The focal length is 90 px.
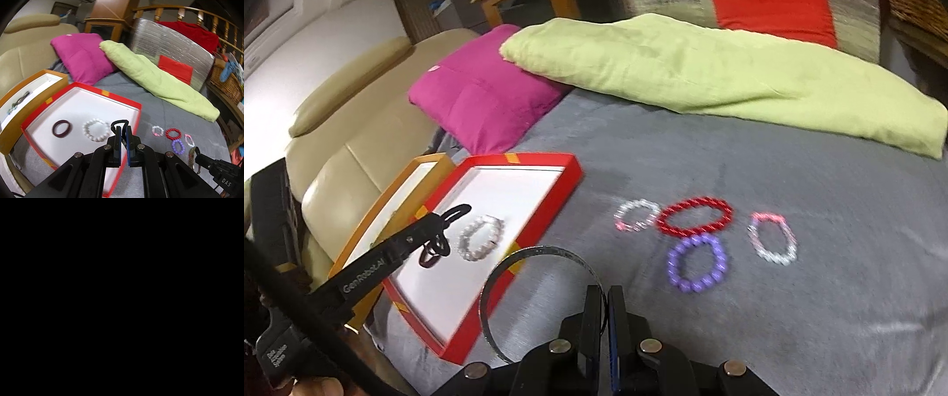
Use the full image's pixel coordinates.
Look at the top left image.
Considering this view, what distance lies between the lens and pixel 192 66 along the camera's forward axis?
0.757 metres

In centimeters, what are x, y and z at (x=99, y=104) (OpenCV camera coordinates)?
(-7.1, -0.2, 29.3)

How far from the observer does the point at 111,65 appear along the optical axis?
0.467 meters

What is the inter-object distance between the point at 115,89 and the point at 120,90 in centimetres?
2.2

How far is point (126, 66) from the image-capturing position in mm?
424

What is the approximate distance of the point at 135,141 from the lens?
9.3 centimetres

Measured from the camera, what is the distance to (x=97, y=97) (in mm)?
317

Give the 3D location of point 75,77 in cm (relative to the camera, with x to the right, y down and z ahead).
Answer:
(-19.3, -11.5, 34.9)

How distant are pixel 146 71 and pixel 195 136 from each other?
1.248 feet

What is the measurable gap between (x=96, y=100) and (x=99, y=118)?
0.282 ft

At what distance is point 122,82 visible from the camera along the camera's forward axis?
1.544ft

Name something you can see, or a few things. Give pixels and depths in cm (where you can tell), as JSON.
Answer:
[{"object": "wicker basket", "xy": [227, 85]}, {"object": "dark maroon bangle", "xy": [61, 128]}, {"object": "red tray", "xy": [106, 94], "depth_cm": 31.0}, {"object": "long green pillow", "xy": [152, 79], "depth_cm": 43.0}, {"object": "white pearl bracelet", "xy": [96, 131]}, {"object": "orange box", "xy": [38, 85]}]

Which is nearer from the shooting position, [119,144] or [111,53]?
[119,144]

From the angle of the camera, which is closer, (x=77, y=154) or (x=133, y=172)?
(x=77, y=154)

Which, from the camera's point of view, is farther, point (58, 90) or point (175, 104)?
point (175, 104)

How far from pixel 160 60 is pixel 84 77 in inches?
32.66

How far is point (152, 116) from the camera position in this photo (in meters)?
0.323

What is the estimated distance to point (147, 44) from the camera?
83.8cm
